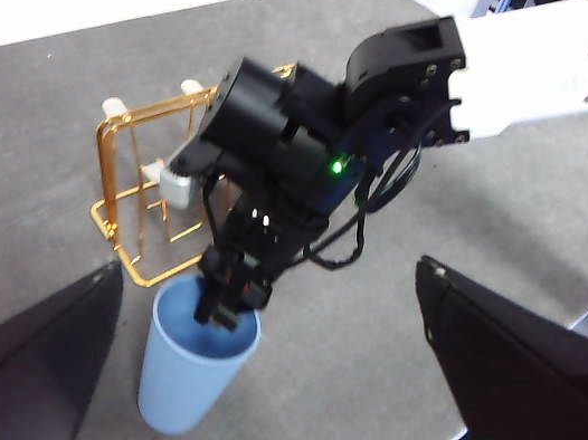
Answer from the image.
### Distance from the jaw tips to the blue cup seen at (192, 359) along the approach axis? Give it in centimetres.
15.4 centimetres

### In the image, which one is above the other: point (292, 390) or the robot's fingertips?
the robot's fingertips

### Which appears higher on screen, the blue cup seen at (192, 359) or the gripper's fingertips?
the gripper's fingertips

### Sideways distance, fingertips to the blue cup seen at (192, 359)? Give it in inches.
left by 2.0 inches

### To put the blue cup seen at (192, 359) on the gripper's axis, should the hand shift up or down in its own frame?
down

